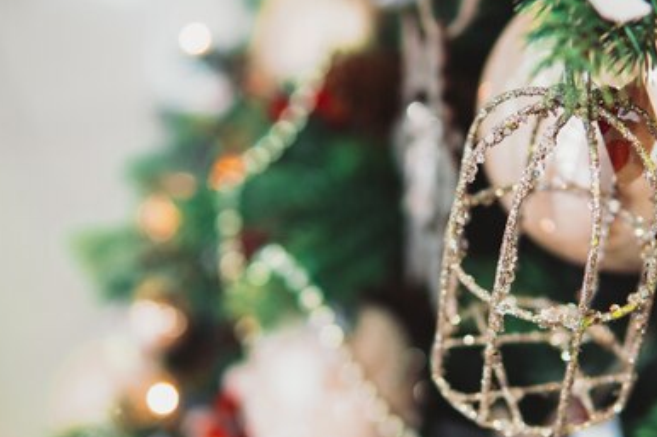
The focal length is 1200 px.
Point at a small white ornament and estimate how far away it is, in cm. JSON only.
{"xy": [320, 403], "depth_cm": 52.4}
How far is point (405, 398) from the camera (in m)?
0.528
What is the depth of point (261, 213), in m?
0.539
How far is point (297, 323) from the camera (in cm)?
53.0
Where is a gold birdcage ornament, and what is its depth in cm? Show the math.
Pixel: (550, 318)
Opposite edges: (519, 434), (584, 90)
Span in the image = √((584 - 519)² + (434 - 90)²) = 350 px
Real span ≈ 10.3 cm
Distance = focal length · real span / span in the image = 1200 · 10.3 / 350 = 35.3 cm
